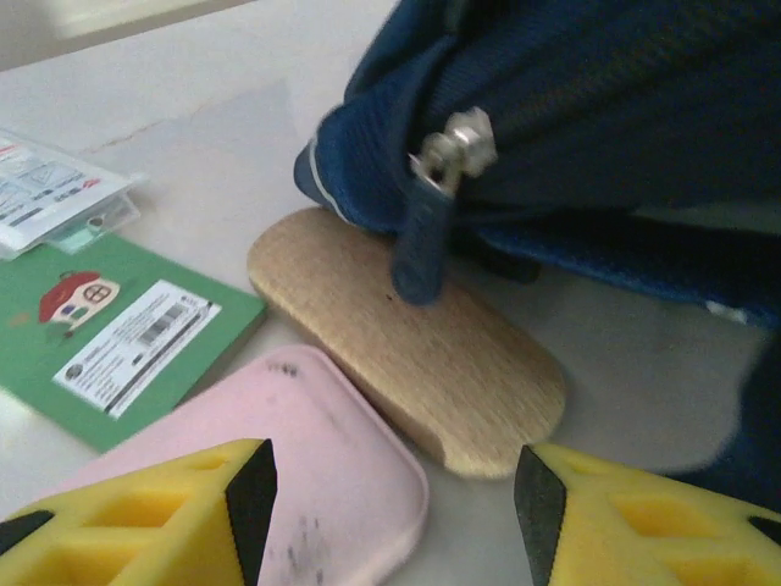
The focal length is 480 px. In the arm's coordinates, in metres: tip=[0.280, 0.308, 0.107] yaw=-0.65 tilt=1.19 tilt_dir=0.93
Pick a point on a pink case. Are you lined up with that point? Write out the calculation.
Pink case: pixel (350, 507)
Going straight down, the gripper lands at: (401, 553)
Gap right in the picture ~ -0.015 m
Gap up in the picture ~ 0.012 m
Picture right, in the arm's axes = (cos(yaw), sin(yaw)) = (cos(-0.65), sin(-0.65)) = (0.796, -0.605)
Picture up, in the arm's axes = (-sin(yaw), cos(yaw)) = (0.605, 0.796)
Move = gap right * picture right + gap up * picture up = -0.015 * (0.796, -0.605) + 0.012 * (0.605, 0.796) = (-0.005, 0.019) m
Goal = tip + move = (0.280, 0.308) + (-0.005, 0.019) = (0.275, 0.327) m
Length of the move = sqrt((-0.005)**2 + 0.019**2) = 0.01965 m
Lined up (within 0.02 m)? 0.01965 < 0.02, so yes
